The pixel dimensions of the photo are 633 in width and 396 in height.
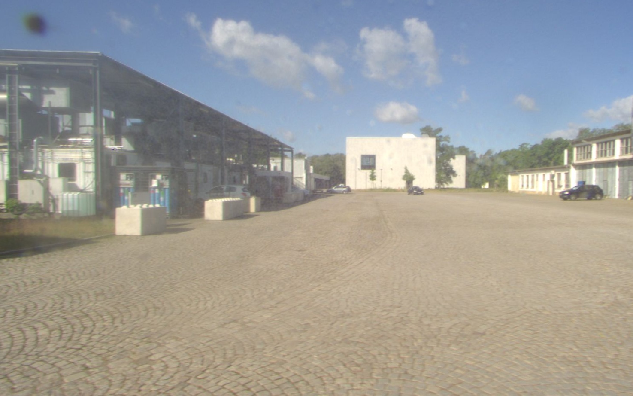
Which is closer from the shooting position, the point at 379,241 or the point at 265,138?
the point at 379,241

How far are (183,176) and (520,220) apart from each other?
15.7 m

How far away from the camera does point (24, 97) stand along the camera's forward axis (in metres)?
20.2

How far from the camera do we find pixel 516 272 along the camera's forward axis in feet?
23.2

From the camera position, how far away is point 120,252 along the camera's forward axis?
1009 cm

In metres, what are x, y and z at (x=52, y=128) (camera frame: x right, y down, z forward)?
(-11.86, -3.02, 20.20)

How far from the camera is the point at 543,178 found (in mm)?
65059

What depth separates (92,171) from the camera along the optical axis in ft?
65.2

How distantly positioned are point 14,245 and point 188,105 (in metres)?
22.0

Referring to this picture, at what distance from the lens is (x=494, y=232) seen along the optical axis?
44.0ft

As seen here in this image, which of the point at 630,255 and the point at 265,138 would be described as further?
the point at 265,138

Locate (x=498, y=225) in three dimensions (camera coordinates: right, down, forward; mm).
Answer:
(7236, 1040, 16117)

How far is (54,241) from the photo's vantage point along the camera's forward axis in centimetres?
1141

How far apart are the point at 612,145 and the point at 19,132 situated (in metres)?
54.7

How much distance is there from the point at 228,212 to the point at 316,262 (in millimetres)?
11215

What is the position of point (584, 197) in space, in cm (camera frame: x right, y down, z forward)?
(2813, -6, 4187)

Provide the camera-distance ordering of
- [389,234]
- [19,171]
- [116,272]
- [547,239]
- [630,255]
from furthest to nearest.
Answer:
[19,171], [389,234], [547,239], [630,255], [116,272]

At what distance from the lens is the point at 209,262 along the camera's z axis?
9073 mm

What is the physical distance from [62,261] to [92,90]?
15.3 meters

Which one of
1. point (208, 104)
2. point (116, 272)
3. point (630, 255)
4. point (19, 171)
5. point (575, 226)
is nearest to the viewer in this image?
point (116, 272)

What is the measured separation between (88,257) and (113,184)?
11.6 metres

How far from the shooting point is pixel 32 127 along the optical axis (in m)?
21.1
